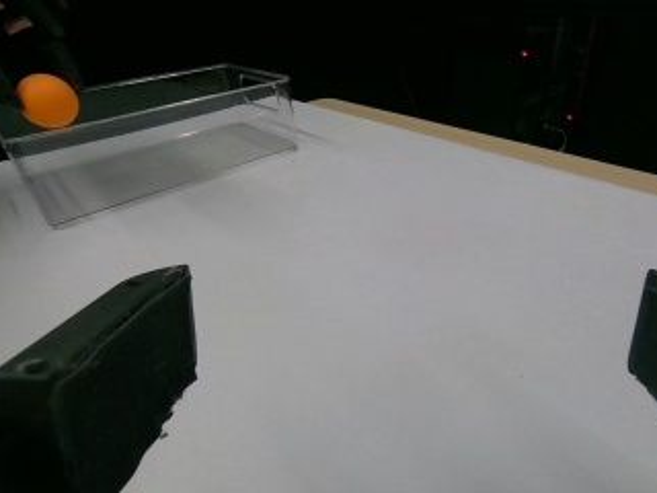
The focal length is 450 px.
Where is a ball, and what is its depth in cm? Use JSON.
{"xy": [48, 99], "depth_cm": 34.3}
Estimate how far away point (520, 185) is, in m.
0.400
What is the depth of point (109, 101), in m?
0.497
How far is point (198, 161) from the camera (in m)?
0.442
